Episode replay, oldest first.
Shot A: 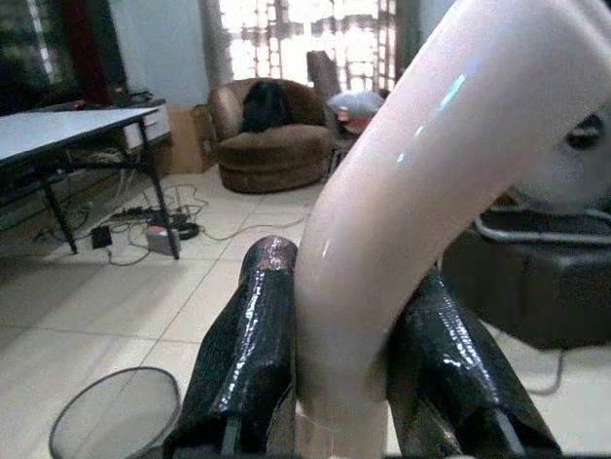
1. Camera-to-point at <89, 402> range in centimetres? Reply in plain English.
80.5 cm.
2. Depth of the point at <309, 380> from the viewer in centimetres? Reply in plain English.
Approximately 7.6 cm.
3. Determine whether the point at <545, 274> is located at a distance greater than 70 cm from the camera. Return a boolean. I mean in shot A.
true
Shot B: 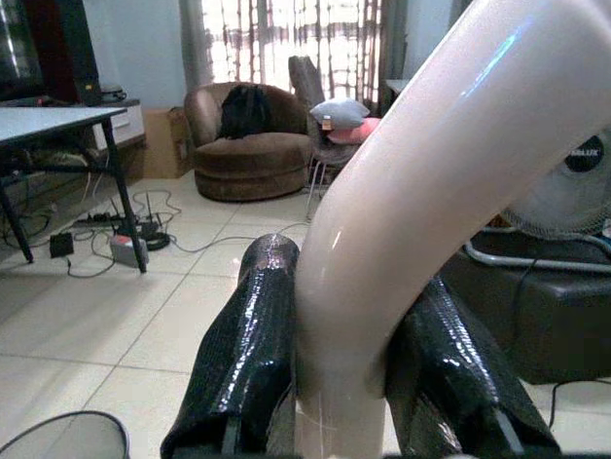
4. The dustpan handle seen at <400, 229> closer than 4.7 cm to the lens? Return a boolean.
false
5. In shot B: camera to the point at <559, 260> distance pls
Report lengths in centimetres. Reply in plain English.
The camera is 97.5 cm from the point at <559, 260>.
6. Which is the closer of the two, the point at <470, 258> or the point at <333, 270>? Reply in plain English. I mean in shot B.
It looks like the point at <333, 270> is nearer.
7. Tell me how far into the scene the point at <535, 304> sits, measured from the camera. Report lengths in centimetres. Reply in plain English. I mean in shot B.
About 94.0 cm from the camera.
